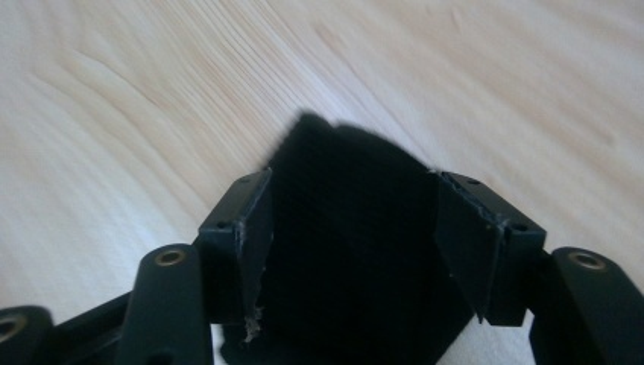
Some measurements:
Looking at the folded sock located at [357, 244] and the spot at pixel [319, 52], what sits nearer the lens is the folded sock located at [357, 244].
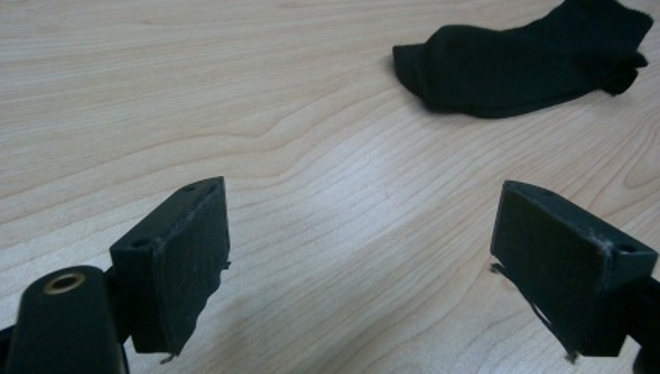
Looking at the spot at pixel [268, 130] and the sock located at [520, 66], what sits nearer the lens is the spot at pixel [268, 130].
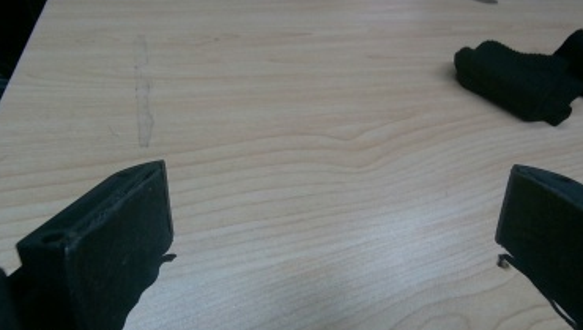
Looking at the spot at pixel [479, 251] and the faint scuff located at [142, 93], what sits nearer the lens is the spot at pixel [479, 251].
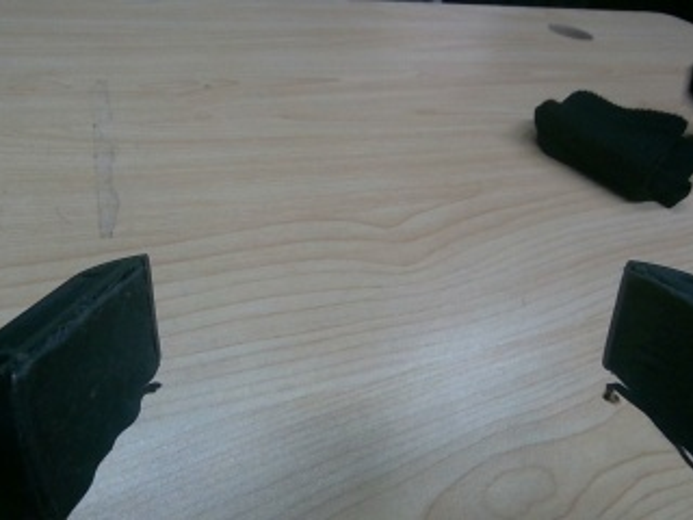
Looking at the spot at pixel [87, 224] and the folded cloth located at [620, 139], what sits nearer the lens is the spot at pixel [87, 224].
